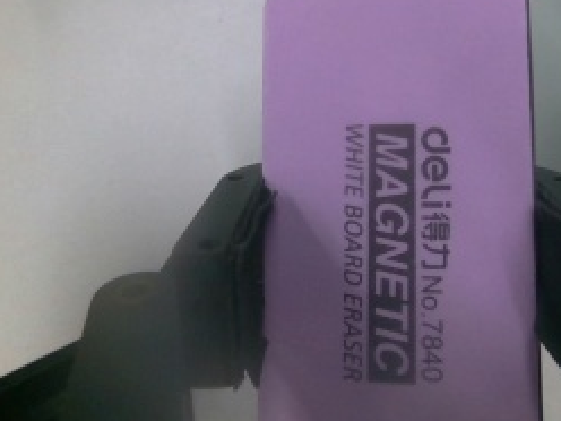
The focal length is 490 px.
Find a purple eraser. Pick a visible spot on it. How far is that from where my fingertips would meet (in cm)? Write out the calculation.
Where the fingertips would meet: at (386, 207), depth ~ 11.2 cm
Purple eraser: at (403, 356), depth ~ 8.5 cm
Forward = object depth - fingertip depth = 8.5 - 11.2 = -2.7 cm
Right of the fingertips ~ 0.1 cm
Down from the fingertips ~ 2.4 cm
Distance = sqrt(forward**2 + right**2 + down**2) = sqrt((-2.7)**2 + 0.1**2 + 2.4**2) = 3.6 cm
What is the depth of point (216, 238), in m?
0.074
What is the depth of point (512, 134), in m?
0.084
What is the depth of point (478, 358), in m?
0.083
